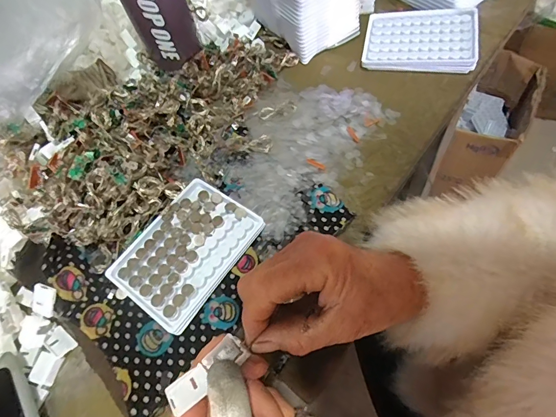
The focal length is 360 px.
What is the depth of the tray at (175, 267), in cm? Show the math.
Opposite edges: (235, 201), (138, 306)
Real span ≈ 13.8 cm
Span in the image = √((235 − 138)² + (306 − 201)²) = 143 px
Distance from the camera = focal length × real span ÷ span in the image = 360 × 13.8 ÷ 143 = 34.7 cm
